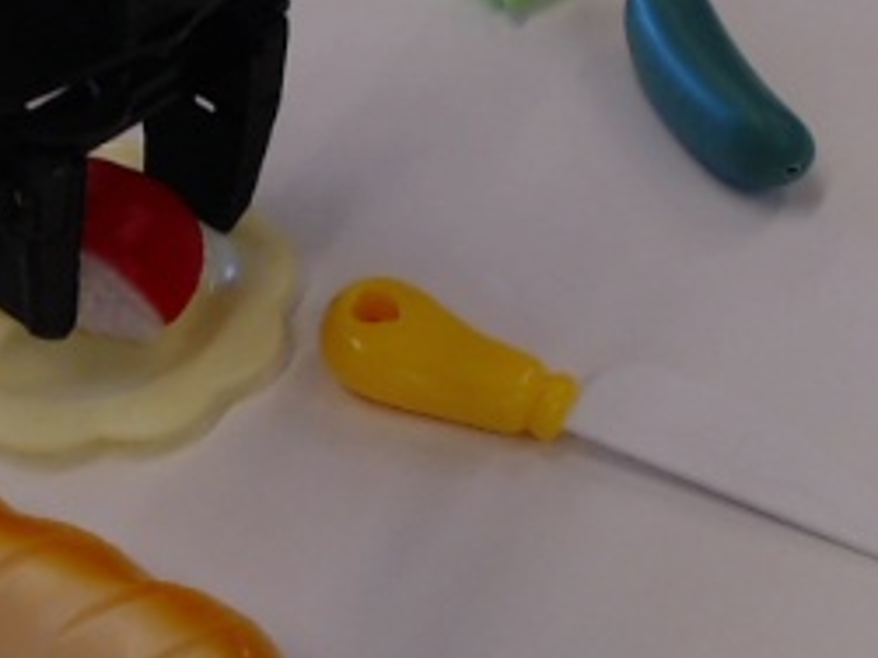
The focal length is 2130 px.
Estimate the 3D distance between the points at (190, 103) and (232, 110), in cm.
1.3
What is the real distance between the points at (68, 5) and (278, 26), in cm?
5.6
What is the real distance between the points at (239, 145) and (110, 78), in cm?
4.2
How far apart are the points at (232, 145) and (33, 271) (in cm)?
6.6
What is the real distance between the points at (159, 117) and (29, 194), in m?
0.077
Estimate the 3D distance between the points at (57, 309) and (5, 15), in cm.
6.3
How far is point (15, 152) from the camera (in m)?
0.418
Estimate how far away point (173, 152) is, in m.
0.491
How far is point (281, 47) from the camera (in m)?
0.464
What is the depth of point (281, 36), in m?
0.462
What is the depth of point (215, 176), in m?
0.486
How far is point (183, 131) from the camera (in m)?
0.485
